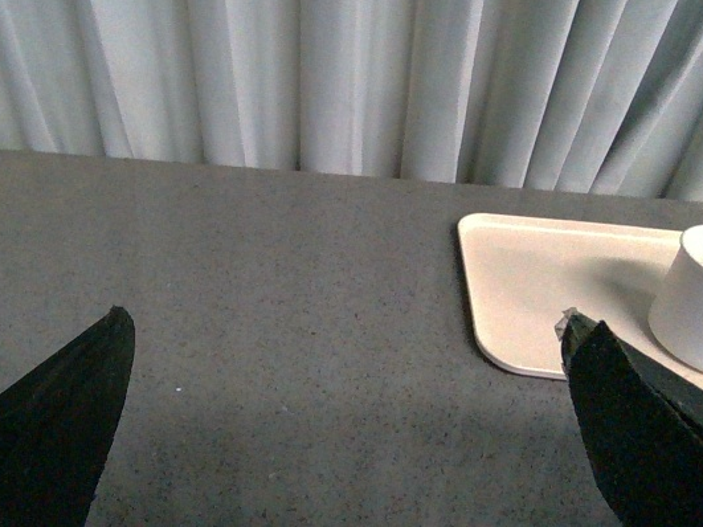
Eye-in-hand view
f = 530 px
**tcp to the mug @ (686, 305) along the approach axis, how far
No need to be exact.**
Around 22 cm to go.

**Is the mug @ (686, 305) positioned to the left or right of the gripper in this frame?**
The answer is right.

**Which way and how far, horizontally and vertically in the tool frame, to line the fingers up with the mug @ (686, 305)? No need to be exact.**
You'd move 27 cm right and 17 cm down.

